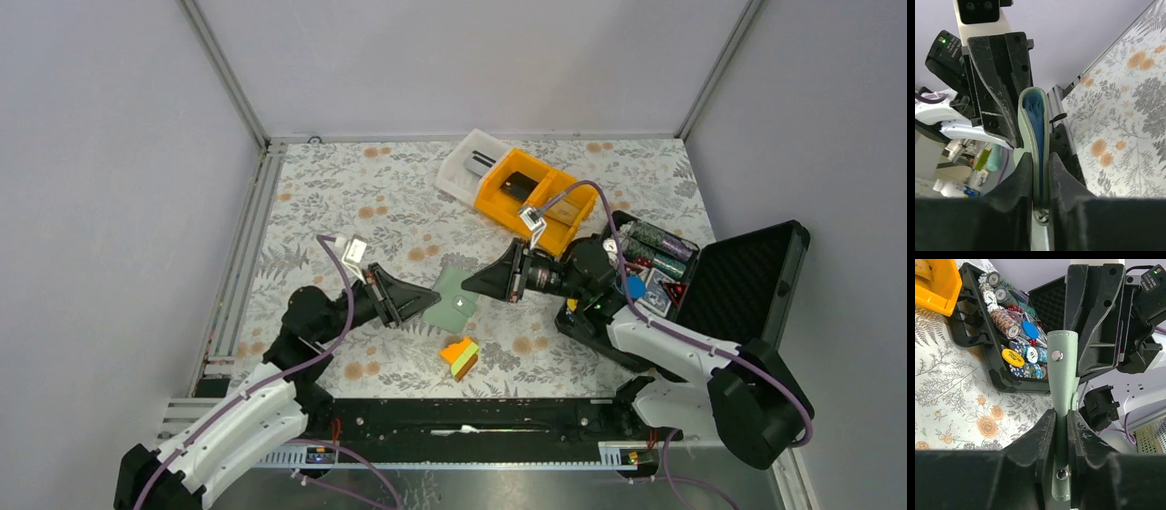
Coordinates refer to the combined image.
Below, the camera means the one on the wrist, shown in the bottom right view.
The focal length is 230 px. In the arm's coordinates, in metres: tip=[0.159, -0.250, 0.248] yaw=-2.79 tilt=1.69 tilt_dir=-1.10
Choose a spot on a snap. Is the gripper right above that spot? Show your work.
Snap: at (1062, 474)
Going straight down, the gripper lands at: (1062, 415)
Offset right in the image ≈ 0.010 m
Offset up in the image ≈ -0.034 m
Image right, in the arm's axes = (cos(yaw), sin(yaw)) = (cos(-2.79), sin(-2.79)) = (-0.939, -0.344)
Image up, in the arm's axes = (-sin(yaw), cos(yaw)) = (0.344, -0.939)
Move = offset right × image right + offset up × image up = 0.010 × (-0.939, -0.344) + (-0.034) × (0.344, -0.939) = (-0.021, 0.028) m
New position = tip + move = (0.159, -0.250) + (-0.021, 0.028) = (0.138, -0.222) m
Length of the move = √((-0.021)² + 0.028²) = 0.035 m
Lined up (within 0.02 m)? 0.035 ≥ 0.02, so no
